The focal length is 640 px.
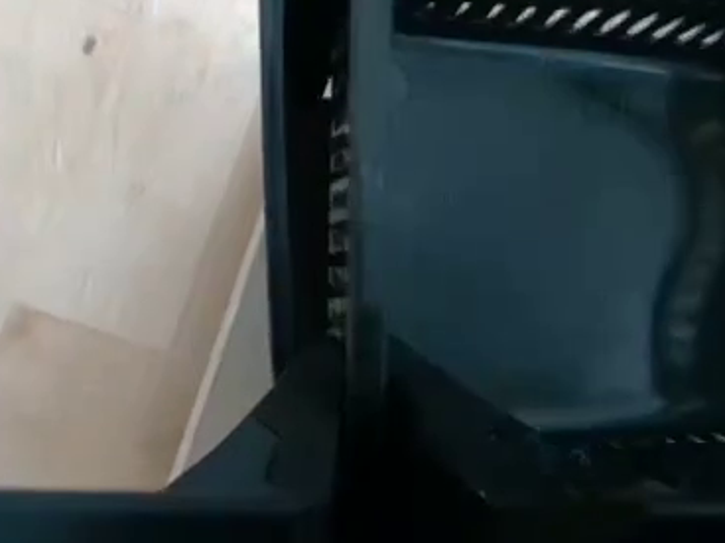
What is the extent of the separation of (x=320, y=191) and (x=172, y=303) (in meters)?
0.061

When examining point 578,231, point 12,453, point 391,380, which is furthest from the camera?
point 578,231

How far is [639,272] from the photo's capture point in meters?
0.199

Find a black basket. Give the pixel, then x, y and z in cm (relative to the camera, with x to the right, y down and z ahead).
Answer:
(359,148), at (-0.1, -1.6, 8.4)

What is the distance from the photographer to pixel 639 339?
0.198 meters

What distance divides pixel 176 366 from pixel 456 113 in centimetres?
10.8

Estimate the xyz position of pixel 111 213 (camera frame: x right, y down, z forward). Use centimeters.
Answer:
(-7.4, -1.7, 18.1)

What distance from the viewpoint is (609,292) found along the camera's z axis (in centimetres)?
19.4

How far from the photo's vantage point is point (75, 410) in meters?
0.170

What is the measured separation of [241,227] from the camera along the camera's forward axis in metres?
0.196

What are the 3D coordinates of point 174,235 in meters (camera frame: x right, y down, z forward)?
(-0.057, -0.011, 0.187)

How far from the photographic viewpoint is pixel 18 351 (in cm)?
16.6

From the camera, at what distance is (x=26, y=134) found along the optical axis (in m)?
0.174

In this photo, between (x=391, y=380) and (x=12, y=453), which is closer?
(x=391, y=380)

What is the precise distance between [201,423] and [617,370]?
12.2cm

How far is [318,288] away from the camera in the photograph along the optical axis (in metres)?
0.154

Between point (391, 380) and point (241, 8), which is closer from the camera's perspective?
point (391, 380)

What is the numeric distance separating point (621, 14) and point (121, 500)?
0.185 metres
